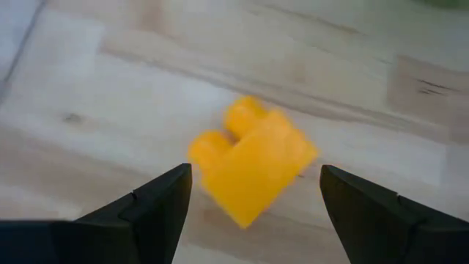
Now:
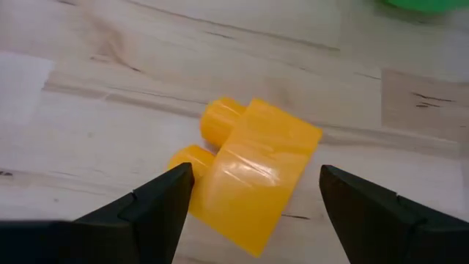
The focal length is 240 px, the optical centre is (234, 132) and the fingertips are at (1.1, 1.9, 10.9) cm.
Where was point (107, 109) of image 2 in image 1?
[149, 73]
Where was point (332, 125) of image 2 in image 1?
[338, 103]
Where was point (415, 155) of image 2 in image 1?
[408, 136]
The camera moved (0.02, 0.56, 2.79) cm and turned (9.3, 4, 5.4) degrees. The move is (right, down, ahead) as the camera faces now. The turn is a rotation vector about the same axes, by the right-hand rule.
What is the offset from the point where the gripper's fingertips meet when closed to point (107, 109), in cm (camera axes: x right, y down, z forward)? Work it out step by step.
In image 1: (149, 73)
Lens distortion: small
Corrected for the turn = (149, 73) rotated by (-9.3, -4, -5.4) degrees = (128, 121)
Disparity in x = 128 - 107 = 21 px
Pixels from centre = 128 - 234 = -106 px
Depth = (focal length × move right - pixels from centre × move ahead) / disparity = (240 × 0.02 - (-106) × 2.79) / 21 = (4.8 - (-295.74)) / 21 = 300.54 / 21 = 14.3 cm
Right of the camera = (x - centre x) × depth / focal length = (107 - 234) × 14.3 / 240 = -7.6 cm
Down from the camera = (y - centre y) × depth / focal length = (109 - 132) × 14.3 / 240 = -1.4 cm
Offset = (right, down, depth) - fingertips = (-7.6, -1.4, 14.3) - (1.1, 1.9, 10.9) = (-8.7, -3.3, 3.4) cm
Would the fingertips close on that exact spot? no
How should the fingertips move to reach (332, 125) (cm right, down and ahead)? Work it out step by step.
In image 1: (338, 103)
Lens distortion: small
Corrected for the turn = (338, 103) rotated by (-9.3, -4, -5.4) degrees = (317, 134)
Disparity in x = 317 - 332 = -15 px
Pixels from centre = 317 - 234 = 83 px
Depth = (focal length × move right - pixels from centre × move ahead) / disparity = (240 × 0.02 - 83 × 2.79) / (-15) = (4.8 - 231.57) / (-15) = -226.77 / (-15) = 15.1 cm
Right of the camera = (x - centre x) × depth / focal length = (332 - 234) × 15.1 / 240 = 6.2 cm
Down from the camera = (y - centre y) × depth / focal length = (125 - 132) × 15.1 / 240 = -0.4 cm
Offset = (right, down, depth) - fingertips = (6.2, -0.4, 15.1) - (1.1, 1.9, 10.9) = (5.1, -2.3, 4.2) cm
Would the fingertips close on that exact spot? no
